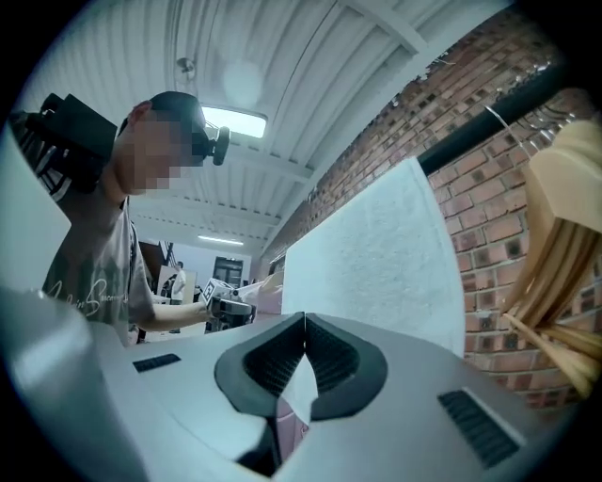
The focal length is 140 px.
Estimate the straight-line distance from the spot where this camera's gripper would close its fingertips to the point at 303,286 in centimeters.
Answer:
21.3

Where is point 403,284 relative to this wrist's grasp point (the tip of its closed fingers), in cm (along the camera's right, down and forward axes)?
(10.2, -1.3, 1.0)

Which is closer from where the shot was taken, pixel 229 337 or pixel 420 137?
pixel 229 337

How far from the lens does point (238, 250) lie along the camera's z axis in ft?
13.114

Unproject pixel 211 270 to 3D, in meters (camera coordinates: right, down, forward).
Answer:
(-3.888, 1.177, 5.259)

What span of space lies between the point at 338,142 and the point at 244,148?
1077 millimetres

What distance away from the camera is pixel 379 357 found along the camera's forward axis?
5.1 centimetres

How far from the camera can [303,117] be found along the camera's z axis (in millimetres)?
1121

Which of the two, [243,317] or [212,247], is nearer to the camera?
[243,317]

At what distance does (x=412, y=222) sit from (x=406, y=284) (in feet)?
0.197

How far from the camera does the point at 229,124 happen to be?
81.7 cm

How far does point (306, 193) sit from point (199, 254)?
18.780ft

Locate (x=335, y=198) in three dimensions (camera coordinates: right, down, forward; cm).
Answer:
(23.6, -33.9, 104.8)

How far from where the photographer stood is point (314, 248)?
30.6 cm

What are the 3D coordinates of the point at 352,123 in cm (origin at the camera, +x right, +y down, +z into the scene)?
(40.1, -99.6, 95.7)

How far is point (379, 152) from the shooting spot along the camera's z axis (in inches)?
26.77

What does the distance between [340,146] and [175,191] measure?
2.899 metres

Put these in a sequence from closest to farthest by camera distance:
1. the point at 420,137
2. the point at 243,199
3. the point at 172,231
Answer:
1. the point at 420,137
2. the point at 243,199
3. the point at 172,231

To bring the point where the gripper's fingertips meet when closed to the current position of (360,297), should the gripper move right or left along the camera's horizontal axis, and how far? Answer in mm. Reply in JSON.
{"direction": "right", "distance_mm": 76}

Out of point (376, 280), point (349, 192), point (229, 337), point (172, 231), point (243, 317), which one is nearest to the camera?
point (229, 337)

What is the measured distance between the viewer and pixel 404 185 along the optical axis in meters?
0.130

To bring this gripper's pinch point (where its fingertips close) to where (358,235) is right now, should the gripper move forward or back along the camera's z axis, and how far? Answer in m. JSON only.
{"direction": "forward", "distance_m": 0.083}

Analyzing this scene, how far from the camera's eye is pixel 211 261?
5319 millimetres

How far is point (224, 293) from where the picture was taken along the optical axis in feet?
1.234

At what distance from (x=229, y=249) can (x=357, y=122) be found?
4.206 meters

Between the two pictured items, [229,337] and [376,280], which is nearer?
[229,337]

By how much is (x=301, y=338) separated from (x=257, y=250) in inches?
168.58
